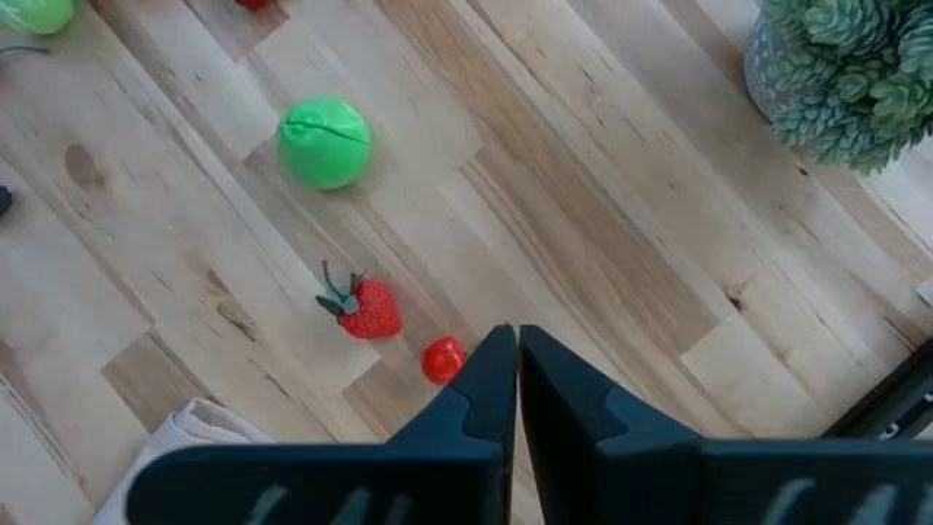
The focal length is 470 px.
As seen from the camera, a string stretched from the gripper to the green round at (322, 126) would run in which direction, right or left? left
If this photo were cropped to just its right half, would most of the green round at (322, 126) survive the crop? no
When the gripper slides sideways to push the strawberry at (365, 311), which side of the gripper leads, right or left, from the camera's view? left
